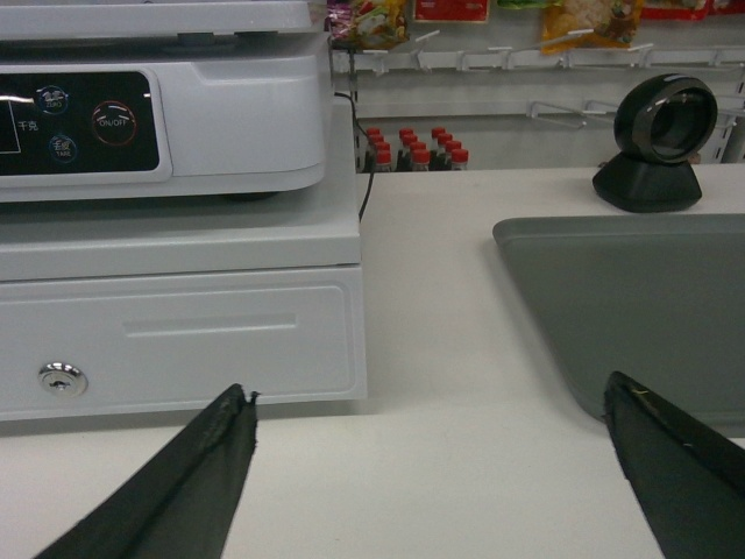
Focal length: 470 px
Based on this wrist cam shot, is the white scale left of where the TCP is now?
yes
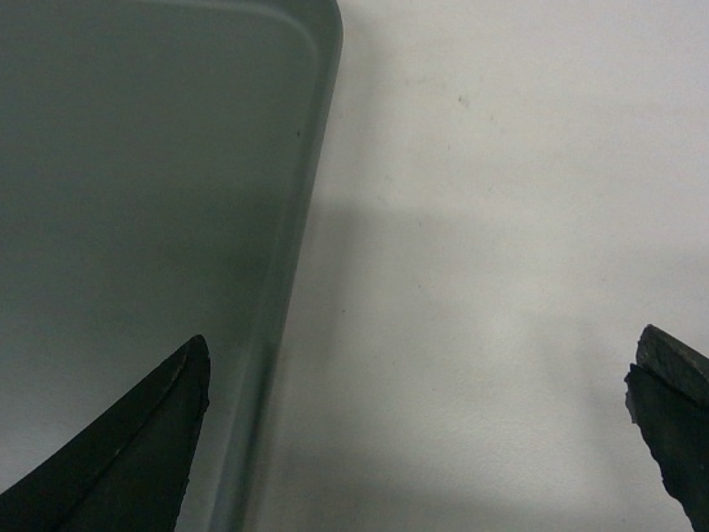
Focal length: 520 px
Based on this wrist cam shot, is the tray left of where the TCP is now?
yes
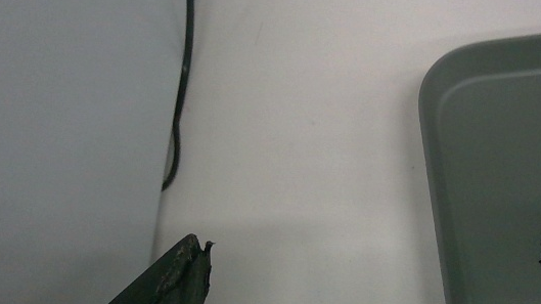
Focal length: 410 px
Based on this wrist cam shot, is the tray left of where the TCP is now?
no
